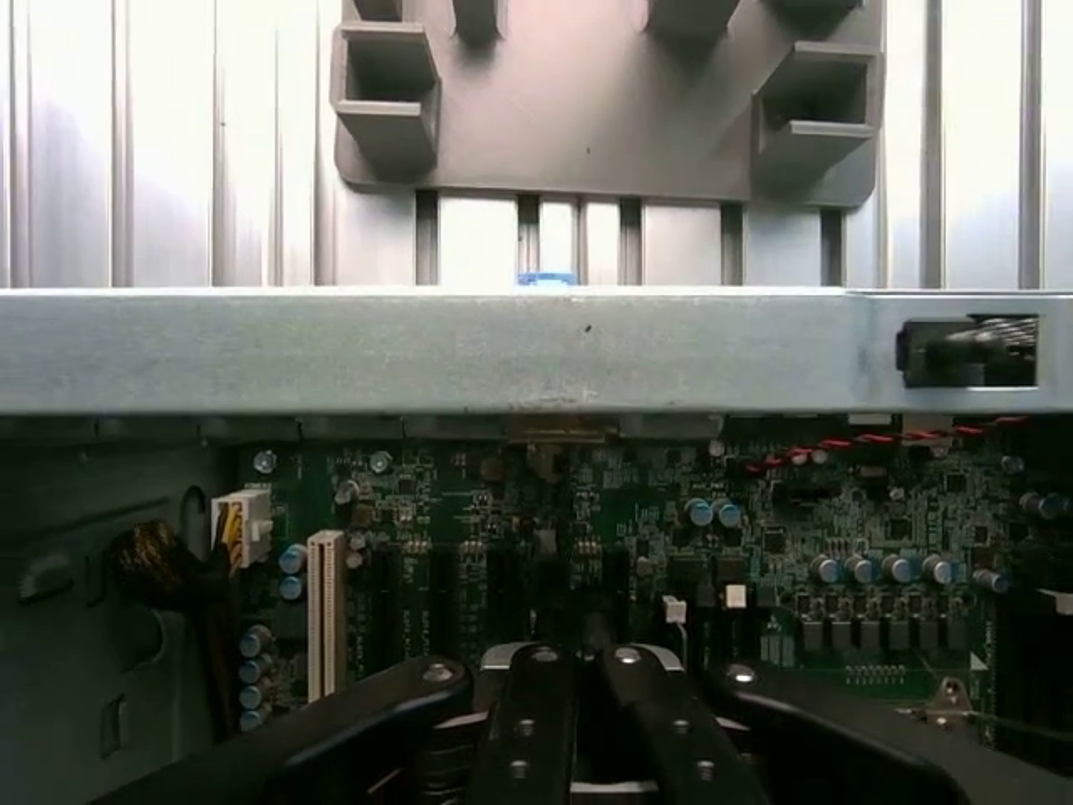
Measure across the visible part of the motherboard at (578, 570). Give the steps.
Actual size ≈ 27.8 cm
Edge pixels: (241, 579), (1005, 560)
Size in pixels = √((1005 - 241)² + (579 - 560)²) = 764 px
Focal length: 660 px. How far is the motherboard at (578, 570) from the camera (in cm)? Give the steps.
Depth = focal length × actual size / size in pixels = 660 × 27.8 / 764 = 24.0 cm
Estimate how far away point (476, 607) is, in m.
0.24
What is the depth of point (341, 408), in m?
0.09
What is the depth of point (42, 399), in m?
0.09
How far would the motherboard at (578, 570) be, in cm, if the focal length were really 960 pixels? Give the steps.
Depth = focal length × actual size / size in pixels = 960 × 27.8 / 764 = 34.9 cm
